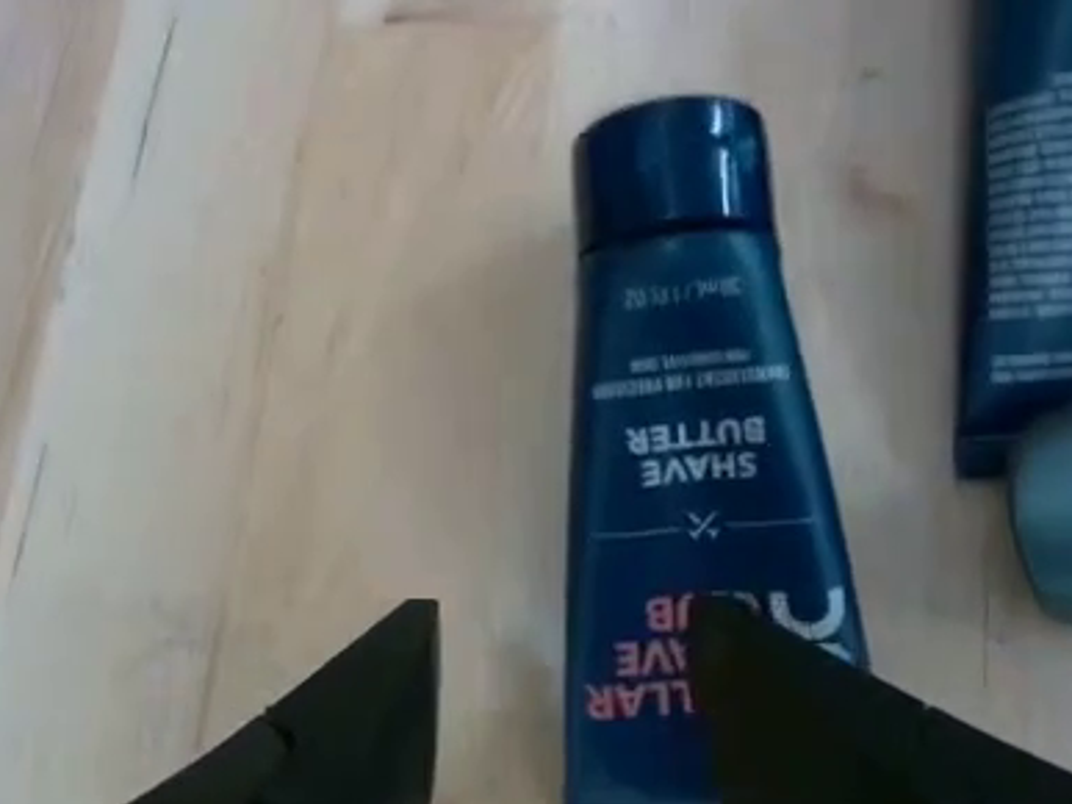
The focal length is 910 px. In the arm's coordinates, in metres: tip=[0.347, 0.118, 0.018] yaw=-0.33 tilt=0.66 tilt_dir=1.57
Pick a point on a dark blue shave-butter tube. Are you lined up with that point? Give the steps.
Dark blue shave-butter tube: at (696, 417)
Going straight down, the gripper lands at: (593, 652)
Offset right in the image: about 0.014 m
Offset up in the image: about 0.029 m
Image right, in the arm's axes = (cos(yaw), sin(yaw)) = (cos(-0.33), sin(-0.33)) = (0.946, -0.324)
Image up, in the arm's axes = (-sin(yaw), cos(yaw)) = (0.324, 0.946)
Move = offset right * image right + offset up * image up = 0.014 * (0.946, -0.324) + 0.029 * (0.324, 0.946) = (0.023, 0.023) m
Target = tip + move = (0.347, 0.118) + (0.023, 0.023) = (0.370, 0.141) m
Distance to move = sqrt(0.023^2 + 0.023^2) = 0.033 m
Lined up (within 0.02 m)? 0.033 >= 0.02, so no
